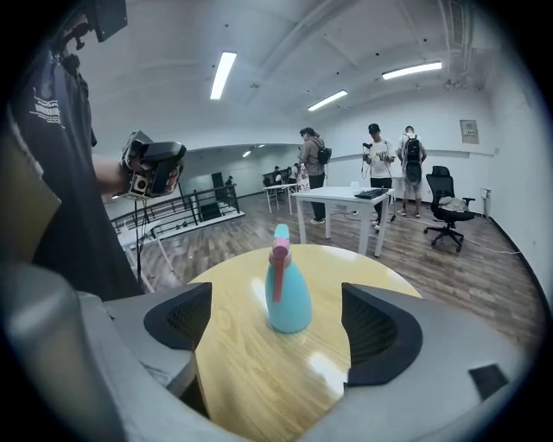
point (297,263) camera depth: 42 cm
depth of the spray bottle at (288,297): 19 cm
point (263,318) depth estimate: 25 cm
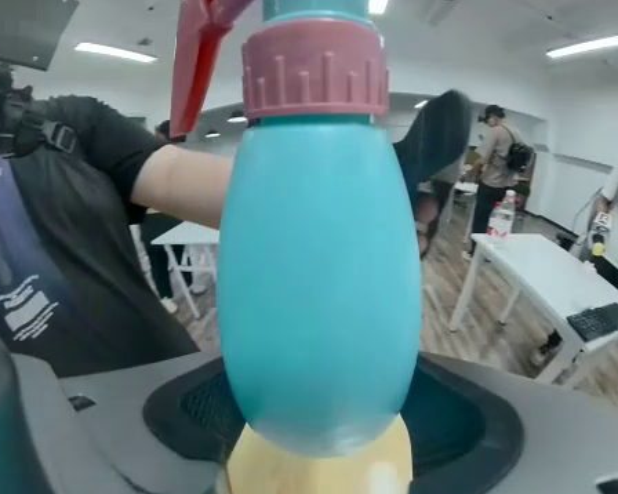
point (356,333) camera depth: 5 cm
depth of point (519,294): 120 cm
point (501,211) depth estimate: 87 cm
